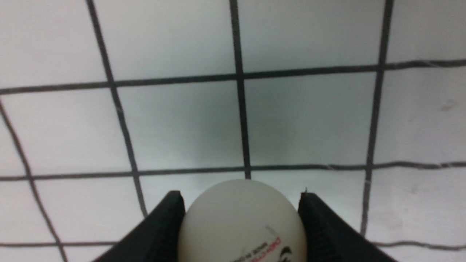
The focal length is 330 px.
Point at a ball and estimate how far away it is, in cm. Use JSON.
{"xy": [241, 224], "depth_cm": 8.6}
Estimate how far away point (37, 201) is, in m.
0.145
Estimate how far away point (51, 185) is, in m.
0.141
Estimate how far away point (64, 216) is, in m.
0.148
